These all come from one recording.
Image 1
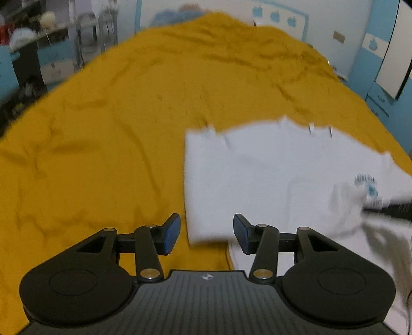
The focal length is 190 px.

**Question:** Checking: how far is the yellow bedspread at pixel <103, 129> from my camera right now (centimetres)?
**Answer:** Its depth is about 35.7cm.

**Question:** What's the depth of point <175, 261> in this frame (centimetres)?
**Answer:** Around 21.1cm.

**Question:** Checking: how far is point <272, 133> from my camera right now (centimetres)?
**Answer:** Roughly 41.2cm.

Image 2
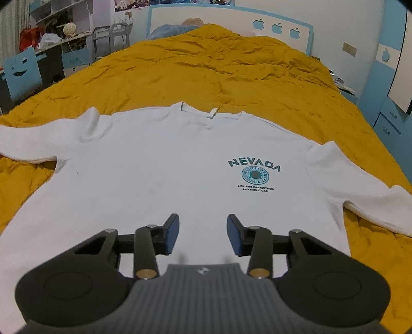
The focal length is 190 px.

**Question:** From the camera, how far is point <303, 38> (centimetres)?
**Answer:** It's about 123.7cm away.

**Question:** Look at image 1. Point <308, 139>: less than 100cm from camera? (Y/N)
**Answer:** Y

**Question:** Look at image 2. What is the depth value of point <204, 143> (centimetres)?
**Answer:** It's 37.0cm away.

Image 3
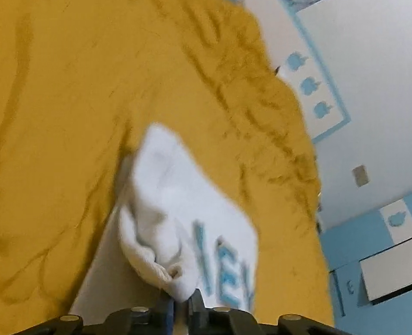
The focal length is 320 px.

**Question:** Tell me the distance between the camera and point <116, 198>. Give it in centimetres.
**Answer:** The depth is 28.9cm.

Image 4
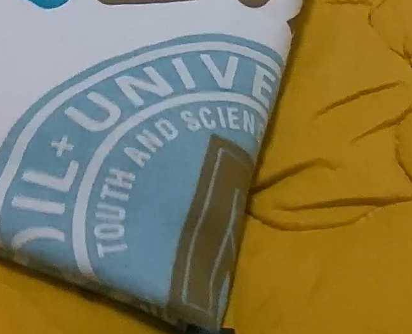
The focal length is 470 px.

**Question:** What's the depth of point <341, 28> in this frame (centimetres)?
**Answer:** I'd estimate 25.6cm.

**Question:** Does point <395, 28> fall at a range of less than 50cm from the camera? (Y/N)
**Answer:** Y

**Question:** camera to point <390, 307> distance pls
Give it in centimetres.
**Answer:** Depth: 14.2cm.

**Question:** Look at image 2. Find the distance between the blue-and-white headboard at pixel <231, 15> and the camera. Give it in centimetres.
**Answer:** Estimated at 128.1cm.

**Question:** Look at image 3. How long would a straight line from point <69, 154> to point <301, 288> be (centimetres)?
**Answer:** My estimate is 63.2cm.

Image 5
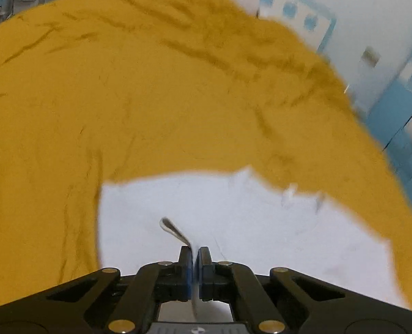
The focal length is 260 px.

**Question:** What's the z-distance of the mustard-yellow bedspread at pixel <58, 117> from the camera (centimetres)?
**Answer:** About 31.8cm from the camera.

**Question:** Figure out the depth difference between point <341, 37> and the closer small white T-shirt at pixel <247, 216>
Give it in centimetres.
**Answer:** That's about 118.2cm.

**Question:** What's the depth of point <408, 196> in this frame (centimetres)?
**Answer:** I'd say 131.5cm.

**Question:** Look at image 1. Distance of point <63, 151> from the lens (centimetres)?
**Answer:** Looks like 29.8cm.

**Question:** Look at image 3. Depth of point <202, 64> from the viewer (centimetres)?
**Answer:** Roughly 92.2cm from the viewpoint.

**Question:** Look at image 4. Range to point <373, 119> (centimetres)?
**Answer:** It's 20.3cm away.

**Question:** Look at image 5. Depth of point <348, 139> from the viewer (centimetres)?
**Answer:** Approximately 76.7cm.

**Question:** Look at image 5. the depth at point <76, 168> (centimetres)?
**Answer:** I'd estimate 27.3cm.

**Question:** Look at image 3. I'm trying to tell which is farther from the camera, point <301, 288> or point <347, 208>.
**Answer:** Point <347, 208> is further away.

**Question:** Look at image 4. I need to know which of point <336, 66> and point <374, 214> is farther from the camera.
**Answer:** It's point <336, 66>.

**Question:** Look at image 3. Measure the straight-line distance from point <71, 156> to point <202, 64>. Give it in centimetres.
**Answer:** roughly 73.4cm

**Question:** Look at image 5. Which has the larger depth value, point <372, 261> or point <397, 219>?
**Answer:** The farther one is point <397, 219>.

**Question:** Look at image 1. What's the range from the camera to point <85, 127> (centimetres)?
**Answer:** 35.1cm from the camera.

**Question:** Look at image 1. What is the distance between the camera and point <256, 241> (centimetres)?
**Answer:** Roughly 9.8cm.

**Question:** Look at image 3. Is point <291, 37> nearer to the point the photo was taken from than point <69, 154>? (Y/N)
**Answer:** N

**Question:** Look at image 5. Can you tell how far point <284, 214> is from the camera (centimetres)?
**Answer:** About 36.4cm from the camera.

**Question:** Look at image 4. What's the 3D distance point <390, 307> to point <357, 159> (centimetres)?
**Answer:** About 6.7cm, straight-line.

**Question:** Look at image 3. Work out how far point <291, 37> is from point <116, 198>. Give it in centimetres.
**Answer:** It comes to 169.7cm.

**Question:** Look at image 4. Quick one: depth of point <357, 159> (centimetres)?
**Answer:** About 18.8cm.

